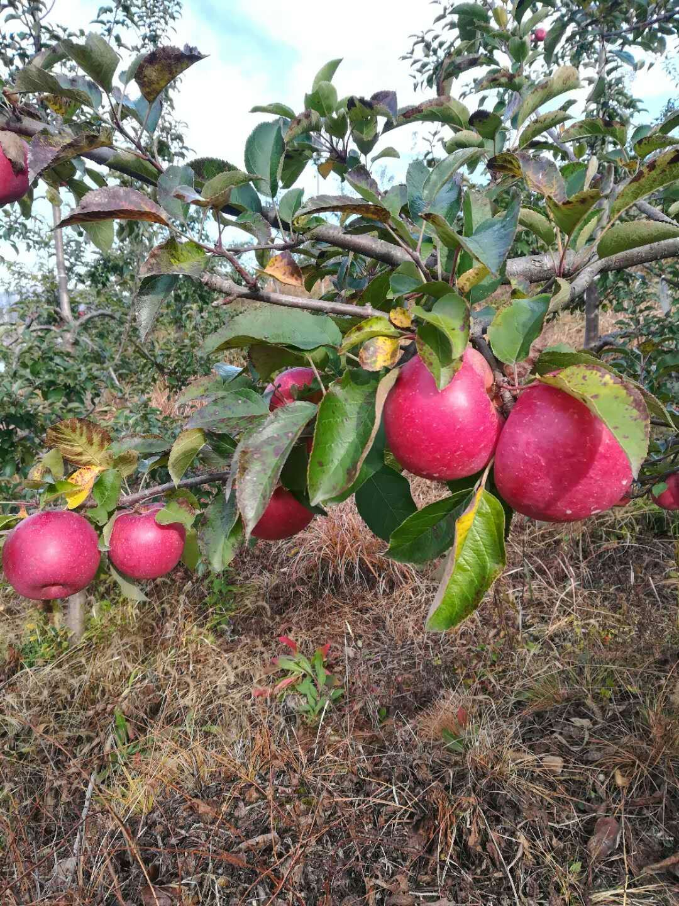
[request] how long the green leaf at [470, 562] in real life
In m, please.
[reply] 0.081 meters
[request] How wide is the ripe red apple at [559, 458] from the gripper's point of view? In m, please.
[reply] 0.080 meters
[request] Can you see whether the thick branch at [287, 299] or the ripe red apple at [559, 458] is farther from the camera?
[reply] the thick branch
